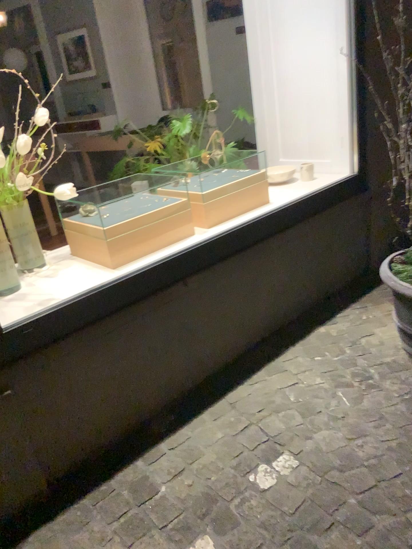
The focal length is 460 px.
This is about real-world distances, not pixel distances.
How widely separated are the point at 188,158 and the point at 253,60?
78cm

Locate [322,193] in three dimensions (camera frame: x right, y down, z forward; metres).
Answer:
(0.66, -0.43, 2.60)

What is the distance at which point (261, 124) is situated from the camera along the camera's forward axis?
10.4 feet

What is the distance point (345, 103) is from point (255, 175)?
755mm

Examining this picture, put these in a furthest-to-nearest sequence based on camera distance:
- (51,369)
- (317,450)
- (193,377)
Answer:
1. (193,377)
2. (317,450)
3. (51,369)

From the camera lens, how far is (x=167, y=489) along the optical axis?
64.6 inches

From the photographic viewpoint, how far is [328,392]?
202 cm

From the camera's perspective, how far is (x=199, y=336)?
212 cm

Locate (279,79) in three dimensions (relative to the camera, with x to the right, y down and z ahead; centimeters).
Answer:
(48, -123, 298)

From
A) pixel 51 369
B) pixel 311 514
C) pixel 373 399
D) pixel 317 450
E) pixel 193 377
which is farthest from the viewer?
pixel 193 377

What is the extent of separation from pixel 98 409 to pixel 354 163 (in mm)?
2015

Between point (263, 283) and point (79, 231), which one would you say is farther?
point (263, 283)

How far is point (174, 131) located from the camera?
122 inches

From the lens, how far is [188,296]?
2.02 meters

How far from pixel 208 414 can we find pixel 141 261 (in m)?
0.72

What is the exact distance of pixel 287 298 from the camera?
253 cm

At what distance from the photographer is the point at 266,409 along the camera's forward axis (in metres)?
1.96

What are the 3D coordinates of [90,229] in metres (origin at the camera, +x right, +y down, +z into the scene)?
(-0.49, -0.17, 1.95)

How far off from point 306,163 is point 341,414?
67.9 inches

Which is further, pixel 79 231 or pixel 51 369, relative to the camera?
pixel 79 231

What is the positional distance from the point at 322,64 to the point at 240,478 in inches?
91.0

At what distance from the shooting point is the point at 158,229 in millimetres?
2078

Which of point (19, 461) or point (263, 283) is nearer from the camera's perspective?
point (19, 461)
